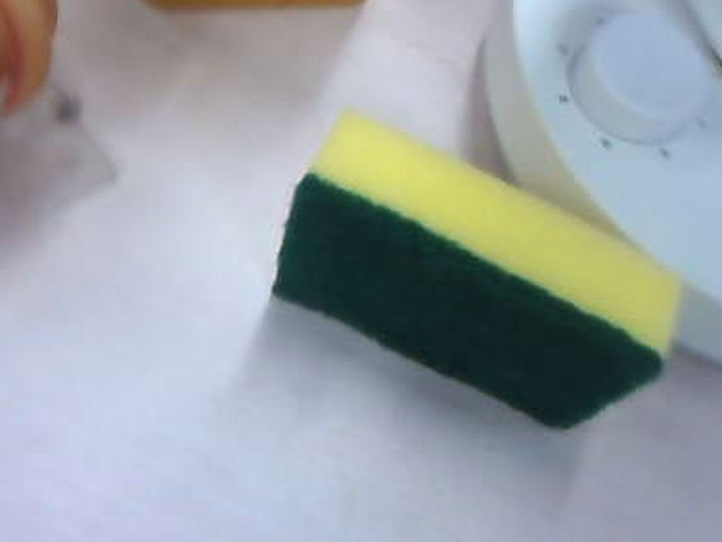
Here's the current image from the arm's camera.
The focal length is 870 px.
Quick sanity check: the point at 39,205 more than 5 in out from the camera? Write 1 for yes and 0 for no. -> 1
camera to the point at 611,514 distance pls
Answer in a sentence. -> In this image, the depth of the point at 611,514 is roughly 10.4 in.
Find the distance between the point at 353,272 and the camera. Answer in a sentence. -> As far as I can tell, the point at 353,272 is 9.5 in from the camera.
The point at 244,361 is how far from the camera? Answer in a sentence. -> Relative to the camera, the point at 244,361 sits at a depth of 10.4 in.
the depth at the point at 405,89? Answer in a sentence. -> The point at 405,89 appears at a camera distance of 12.3 in.
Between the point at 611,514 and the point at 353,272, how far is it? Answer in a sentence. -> Measured point to point, the point at 353,272 and the point at 611,514 are 4.3 in apart.
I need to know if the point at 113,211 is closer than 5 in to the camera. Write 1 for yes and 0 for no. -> 0
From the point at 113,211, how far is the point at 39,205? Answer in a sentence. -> The distance from the point at 113,211 to the point at 39,205 is 0.8 in.
